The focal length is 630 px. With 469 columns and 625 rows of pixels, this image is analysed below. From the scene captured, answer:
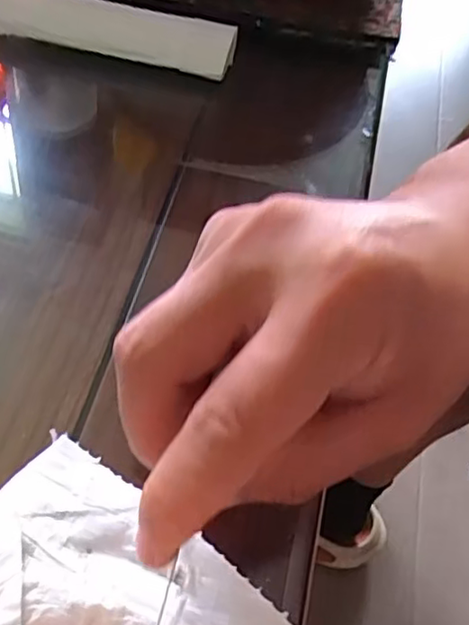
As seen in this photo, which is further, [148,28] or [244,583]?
[148,28]

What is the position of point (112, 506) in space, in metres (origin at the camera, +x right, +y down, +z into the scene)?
(-0.042, 0.067, 0.205)

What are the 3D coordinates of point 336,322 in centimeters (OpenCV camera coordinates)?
(2.3, 0.3, 15.4)

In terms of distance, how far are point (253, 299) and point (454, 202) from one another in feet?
0.262

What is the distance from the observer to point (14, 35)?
0.370 metres

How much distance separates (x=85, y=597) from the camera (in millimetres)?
181

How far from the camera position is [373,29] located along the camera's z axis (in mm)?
412

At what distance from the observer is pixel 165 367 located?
0.169 metres

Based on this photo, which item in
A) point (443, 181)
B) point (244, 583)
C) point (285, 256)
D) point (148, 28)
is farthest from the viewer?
point (148, 28)

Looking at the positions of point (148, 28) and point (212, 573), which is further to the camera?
point (148, 28)

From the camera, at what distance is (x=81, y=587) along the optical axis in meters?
0.184

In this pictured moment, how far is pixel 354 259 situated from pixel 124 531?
0.381ft

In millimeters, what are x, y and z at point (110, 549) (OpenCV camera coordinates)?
(-41, 80, 198)

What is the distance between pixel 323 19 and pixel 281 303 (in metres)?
0.310

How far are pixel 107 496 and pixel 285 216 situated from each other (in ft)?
0.364

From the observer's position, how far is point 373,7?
17.14 inches

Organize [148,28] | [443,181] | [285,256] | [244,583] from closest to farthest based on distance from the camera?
[285,256]
[244,583]
[443,181]
[148,28]

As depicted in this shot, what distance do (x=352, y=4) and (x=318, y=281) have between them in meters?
0.326

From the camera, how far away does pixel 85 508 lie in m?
0.203

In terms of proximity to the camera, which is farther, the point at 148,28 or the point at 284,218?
the point at 148,28

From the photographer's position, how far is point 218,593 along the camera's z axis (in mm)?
194

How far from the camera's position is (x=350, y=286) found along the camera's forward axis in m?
0.154

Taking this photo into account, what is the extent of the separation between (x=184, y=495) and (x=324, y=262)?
0.220 ft
